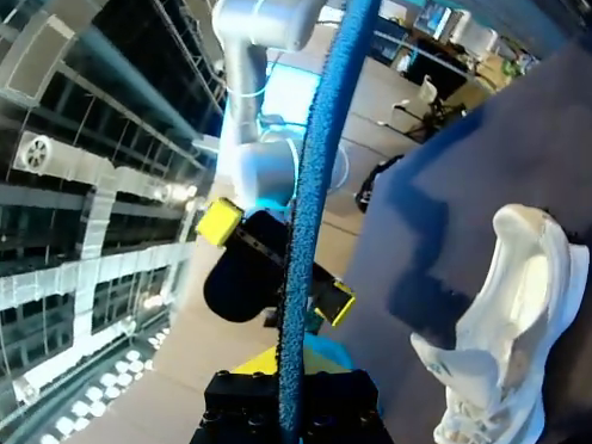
The distance between the lens and the surface at <452, 76> is 6 ft.
The estimated depth of the surface at <203, 377> from the camera is 7 ft.
Between the surface at <470, 117> and the insole near <310, 198>, the greater distance from the camera belongs to the surface at <470, 117>.
In this image, the depth of the surface at <383, 407> is roughly 1 ft.
In this image, the depth of the surface at <332, 256> is roughly 8 ft.
Seen from the camera, the surface at <427, 61> lies at a depth of 6 ft.
The surface at <154, 63> appears at a camera distance of 12 ft.
